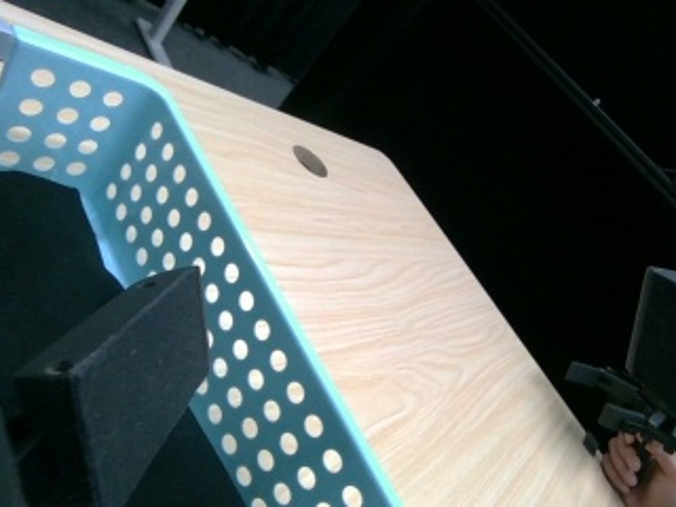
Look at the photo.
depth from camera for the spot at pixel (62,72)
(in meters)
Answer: About 0.216 m
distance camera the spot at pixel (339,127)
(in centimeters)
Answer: About 179.9 cm
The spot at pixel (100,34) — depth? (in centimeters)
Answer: About 186.7 cm
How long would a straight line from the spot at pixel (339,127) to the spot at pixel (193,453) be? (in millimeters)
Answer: About 1713 mm
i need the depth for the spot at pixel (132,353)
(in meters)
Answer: About 0.070 m
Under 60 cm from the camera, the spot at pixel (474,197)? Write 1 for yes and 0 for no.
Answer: 0
